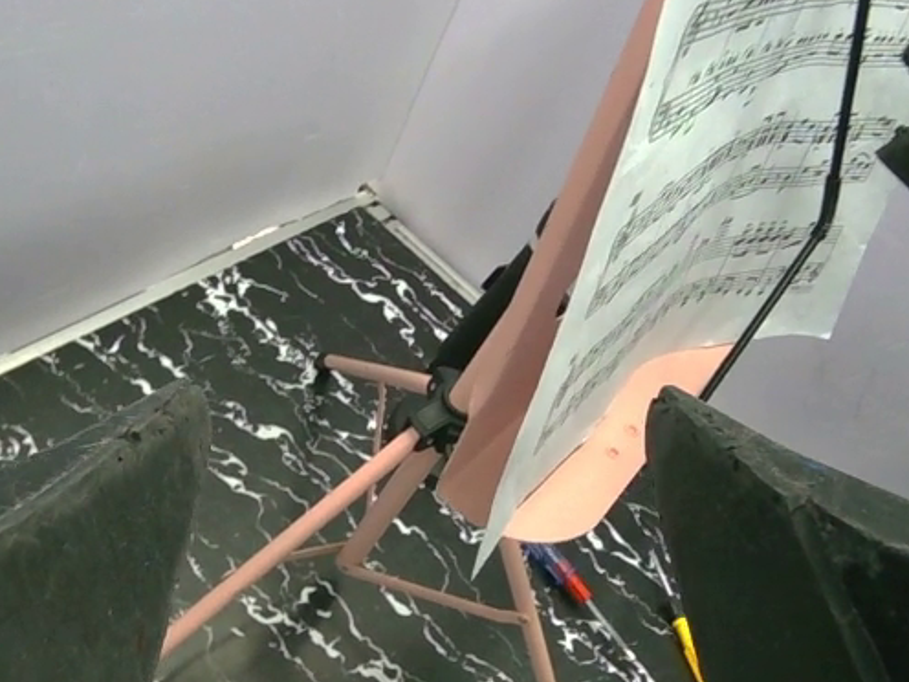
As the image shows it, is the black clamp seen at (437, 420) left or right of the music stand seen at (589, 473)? left
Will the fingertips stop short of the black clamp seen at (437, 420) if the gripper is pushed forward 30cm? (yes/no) No.
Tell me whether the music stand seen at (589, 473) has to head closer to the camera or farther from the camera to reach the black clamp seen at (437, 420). farther
